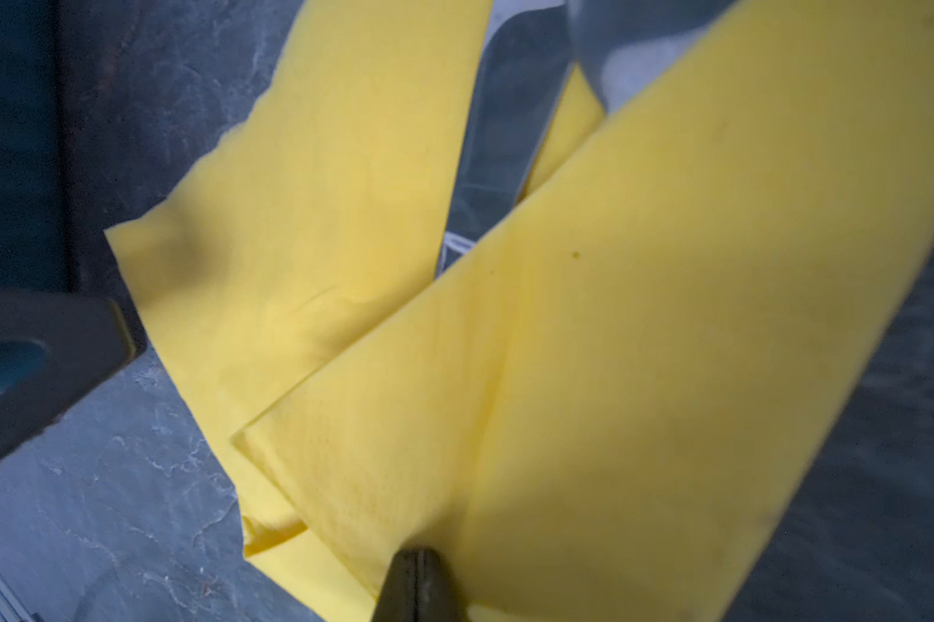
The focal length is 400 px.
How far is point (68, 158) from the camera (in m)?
0.170
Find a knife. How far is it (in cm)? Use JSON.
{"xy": [525, 55], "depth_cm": 7.0}
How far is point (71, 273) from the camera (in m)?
0.184
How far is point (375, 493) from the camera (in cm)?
9.9
